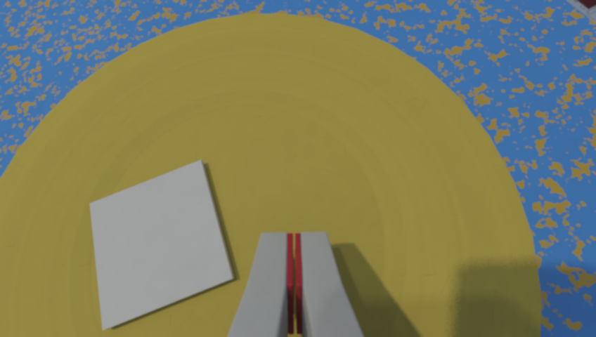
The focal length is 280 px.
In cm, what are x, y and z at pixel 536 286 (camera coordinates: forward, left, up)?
(9.9, -8.3, -4.1)

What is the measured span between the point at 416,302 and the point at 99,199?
151 mm

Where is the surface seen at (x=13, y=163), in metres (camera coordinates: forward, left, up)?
(0.142, 0.142, 0.002)

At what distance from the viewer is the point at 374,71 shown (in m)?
0.139

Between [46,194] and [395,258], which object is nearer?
[395,258]

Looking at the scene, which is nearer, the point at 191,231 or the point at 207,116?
the point at 191,231

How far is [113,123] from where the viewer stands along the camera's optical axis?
5.95 inches

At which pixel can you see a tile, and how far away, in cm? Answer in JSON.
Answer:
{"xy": [157, 244], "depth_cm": 12.8}

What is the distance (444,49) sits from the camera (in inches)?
6.10

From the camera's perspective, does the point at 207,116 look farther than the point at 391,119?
Yes

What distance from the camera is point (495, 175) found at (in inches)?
4.46

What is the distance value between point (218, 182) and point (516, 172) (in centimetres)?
13.9

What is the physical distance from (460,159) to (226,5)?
168 millimetres

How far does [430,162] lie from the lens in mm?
123

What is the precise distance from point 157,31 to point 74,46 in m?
0.058

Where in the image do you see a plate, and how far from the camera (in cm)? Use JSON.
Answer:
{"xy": [275, 166], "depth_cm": 13.9}

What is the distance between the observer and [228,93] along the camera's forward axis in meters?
0.154

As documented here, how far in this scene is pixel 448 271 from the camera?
109 millimetres

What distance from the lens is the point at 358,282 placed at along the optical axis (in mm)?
118
